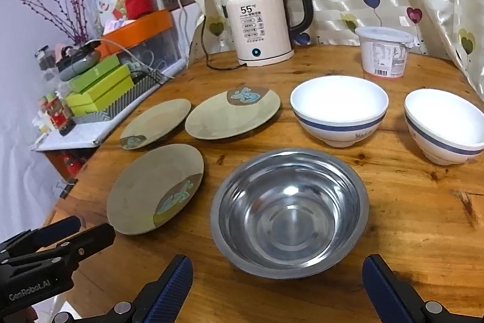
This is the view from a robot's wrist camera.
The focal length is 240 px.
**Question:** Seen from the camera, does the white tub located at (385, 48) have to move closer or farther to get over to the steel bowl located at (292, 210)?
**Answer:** Closer

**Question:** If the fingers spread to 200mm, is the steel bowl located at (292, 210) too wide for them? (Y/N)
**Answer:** N

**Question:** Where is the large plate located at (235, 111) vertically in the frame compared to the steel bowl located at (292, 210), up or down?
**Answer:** Up

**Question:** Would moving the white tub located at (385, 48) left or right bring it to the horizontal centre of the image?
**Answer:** Left

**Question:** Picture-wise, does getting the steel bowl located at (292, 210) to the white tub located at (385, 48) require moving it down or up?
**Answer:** Up

